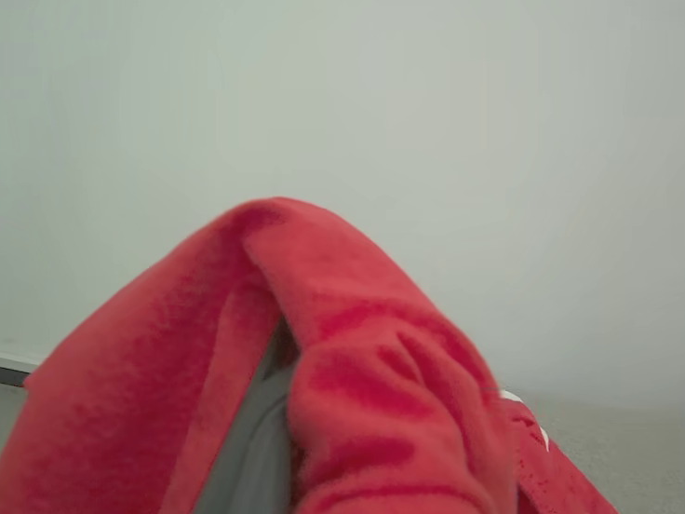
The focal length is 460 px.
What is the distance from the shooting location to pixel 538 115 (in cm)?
65.5

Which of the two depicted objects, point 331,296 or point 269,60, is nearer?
point 331,296

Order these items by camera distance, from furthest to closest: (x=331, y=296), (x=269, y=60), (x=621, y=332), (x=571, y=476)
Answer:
(x=621, y=332)
(x=269, y=60)
(x=571, y=476)
(x=331, y=296)

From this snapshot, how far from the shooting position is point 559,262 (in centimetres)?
71.9

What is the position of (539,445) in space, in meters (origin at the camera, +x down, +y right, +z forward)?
(0.129, 0.134, 0.306)

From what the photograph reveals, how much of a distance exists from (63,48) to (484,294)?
727mm

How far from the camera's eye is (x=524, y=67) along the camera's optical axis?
25.05 inches

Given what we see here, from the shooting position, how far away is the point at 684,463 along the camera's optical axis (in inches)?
17.04

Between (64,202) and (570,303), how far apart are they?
32.46 inches

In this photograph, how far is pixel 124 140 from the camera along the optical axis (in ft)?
2.216

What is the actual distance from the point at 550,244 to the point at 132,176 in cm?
65.2

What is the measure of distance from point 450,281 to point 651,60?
0.405 m

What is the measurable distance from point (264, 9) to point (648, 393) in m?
0.873

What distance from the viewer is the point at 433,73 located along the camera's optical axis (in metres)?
0.642

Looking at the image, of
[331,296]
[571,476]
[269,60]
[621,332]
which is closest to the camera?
[331,296]

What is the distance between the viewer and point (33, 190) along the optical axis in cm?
69.9

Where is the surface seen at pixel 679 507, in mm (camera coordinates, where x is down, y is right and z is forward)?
(212, 286, 372)

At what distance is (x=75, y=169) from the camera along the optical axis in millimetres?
688

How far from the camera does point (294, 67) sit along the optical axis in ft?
2.109

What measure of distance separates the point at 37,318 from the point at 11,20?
471 mm

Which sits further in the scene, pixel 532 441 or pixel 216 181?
pixel 216 181

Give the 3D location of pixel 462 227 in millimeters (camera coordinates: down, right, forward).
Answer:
(-44, 182, 708)

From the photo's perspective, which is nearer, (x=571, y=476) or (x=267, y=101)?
(x=571, y=476)
